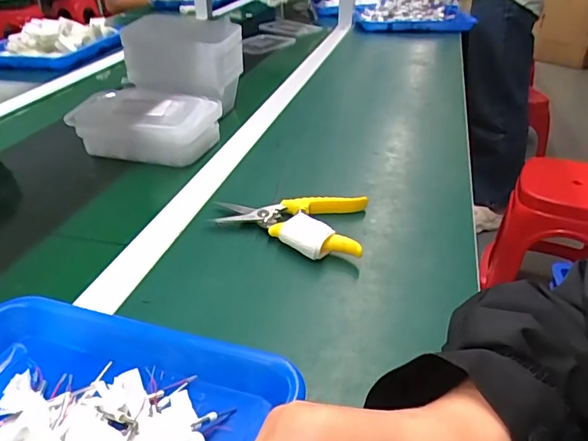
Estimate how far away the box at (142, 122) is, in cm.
67.1
